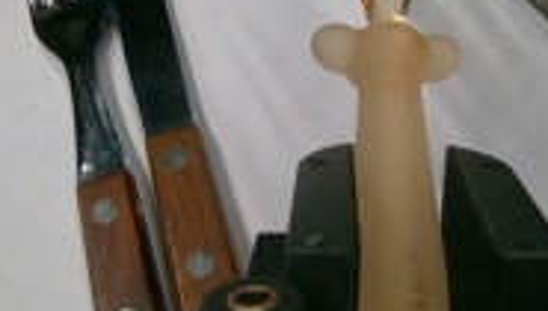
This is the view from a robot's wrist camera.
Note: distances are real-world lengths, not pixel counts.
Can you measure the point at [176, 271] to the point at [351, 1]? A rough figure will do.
about 9 cm
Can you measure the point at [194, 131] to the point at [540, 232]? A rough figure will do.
about 10 cm
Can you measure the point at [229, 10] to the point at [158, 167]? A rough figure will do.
about 6 cm
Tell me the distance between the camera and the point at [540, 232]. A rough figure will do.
about 7 cm
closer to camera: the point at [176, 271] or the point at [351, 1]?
the point at [176, 271]
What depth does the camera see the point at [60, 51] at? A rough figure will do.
about 18 cm
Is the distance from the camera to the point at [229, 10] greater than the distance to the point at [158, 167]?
yes
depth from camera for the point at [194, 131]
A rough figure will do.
about 16 cm
